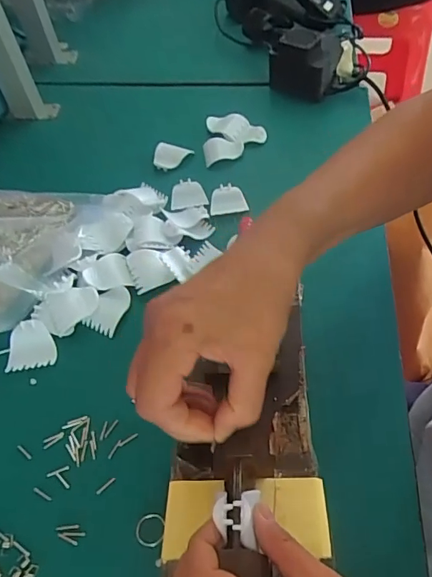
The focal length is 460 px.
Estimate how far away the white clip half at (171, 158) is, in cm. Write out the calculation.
Edge pixels: (157, 144), (193, 154)
Actual size ≈ 4.2 cm
Apparent size = √((193 − 157)² + (154 − 144)²) = 37 px
Distance from the camera = focal length × actual size / apparent size = 460 × 4.2 / 37 = 52.2 cm
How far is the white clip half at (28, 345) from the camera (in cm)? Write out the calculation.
Edge pixels: (30, 319), (30, 369)
Actual size ≈ 4.3 cm
Apparent size = 369 − 319 = 50 px
Distance from the camera = focal length × actual size / apparent size = 460 × 4.3 / 50 = 39.6 cm
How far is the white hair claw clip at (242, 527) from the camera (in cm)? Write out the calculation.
Edge pixels: (253, 489), (253, 550)
Actual size ≈ 3.7 cm
Apparent size = 550 − 489 = 61 px
Distance from the camera = focal length × actual size / apparent size = 460 × 3.7 / 61 = 27.9 cm
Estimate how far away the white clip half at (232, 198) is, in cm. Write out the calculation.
Edge pixels: (210, 207), (249, 207)
Actual size ≈ 4.1 cm
Apparent size = 249 − 210 = 39 px
Distance from the camera = focal length × actual size / apparent size = 460 × 4.1 / 39 = 48.4 cm
